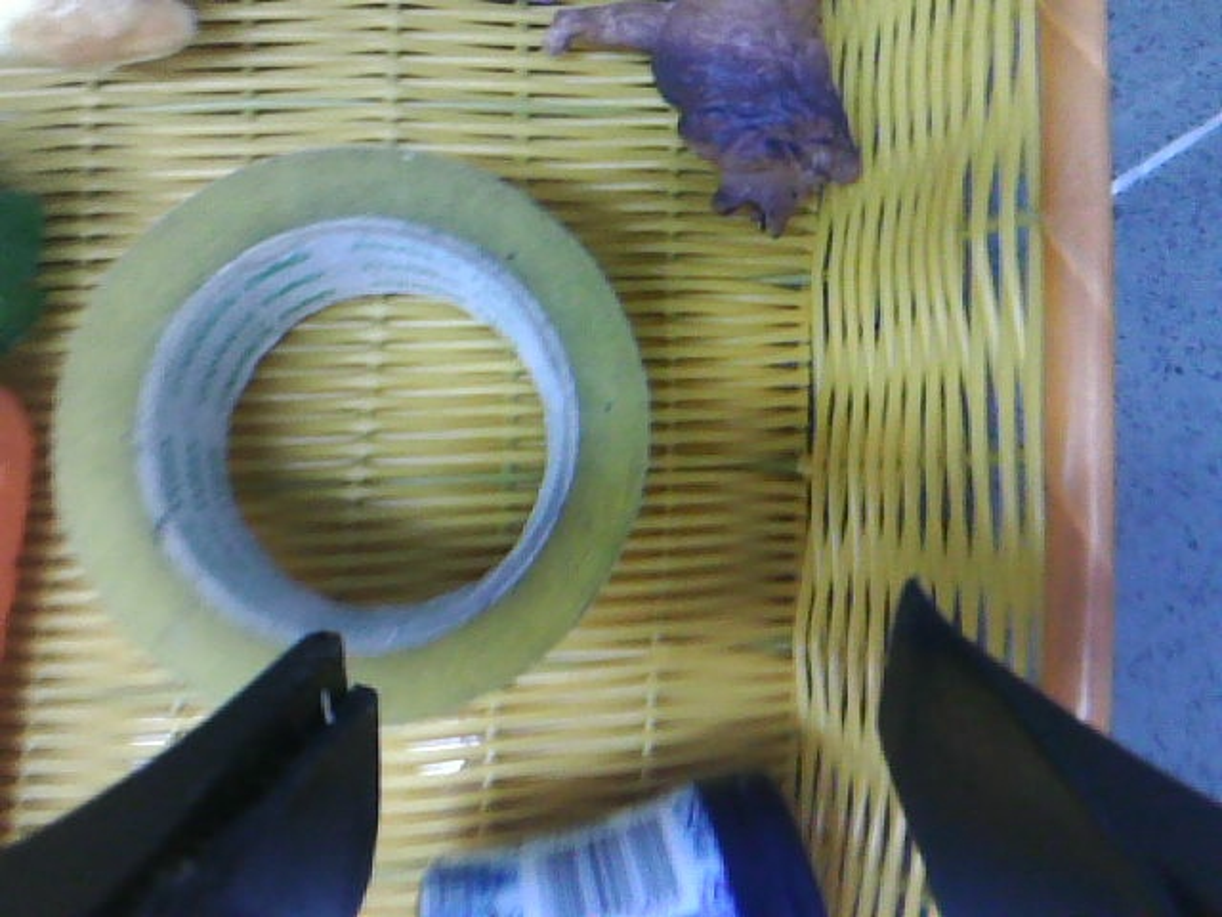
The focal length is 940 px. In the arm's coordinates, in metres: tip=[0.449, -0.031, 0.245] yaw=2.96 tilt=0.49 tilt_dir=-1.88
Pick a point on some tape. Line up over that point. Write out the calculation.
Tape: at (298, 234)
Going straight down, the gripper lands at: (595, 626)
Offset right in the image ≈ -0.058 m
Offset up in the image ≈ 0.080 m
Image right, in the arm's axes = (cos(yaw), sin(yaw)) = (cos(2.96), sin(2.96)) = (-0.984, 0.181)
Image up, in the arm's axes = (-sin(yaw), cos(yaw)) = (-0.181, -0.984)
Move = offset right · image right + offset up · image up = -0.058 · (-0.984, 0.181) + 0.080 · (-0.181, -0.984) = (0.043, -0.089) m
Goal = tip + move = (0.449, -0.031) + (0.043, -0.089) = (0.492, -0.120) m
Distance to move = √(0.043² + (-0.089)²) = 0.099 m
Lined up already (within 0.02 m)? 0.099 ≥ 0.02, so no
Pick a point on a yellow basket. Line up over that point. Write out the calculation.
Yellow basket: at (881, 383)
Going straight down, the gripper lands at: (595, 626)
Offset right in the image ≈ 0.066 m
Offset up in the image ≈ 0.055 m
Image right, in the arm's axes = (cos(yaw), sin(yaw)) = (cos(2.96), sin(2.96)) = (-0.984, 0.181)
Image up, in the arm's axes = (-sin(yaw), cos(yaw)) = (-0.181, -0.984)
Move = offset right · image right + offset up · image up = 0.066 · (-0.984, 0.181) + 0.055 · (-0.181, -0.984) = (-0.075, -0.042) m
Goal = tip + move = (0.449, -0.031) + (-0.075, -0.042) = (0.374, -0.073) m
Distance to move = √((-0.075)² + (-0.042)²) = 0.086 m
Lined up already (within 0.02 m)? 0.086 ≥ 0.02, so no
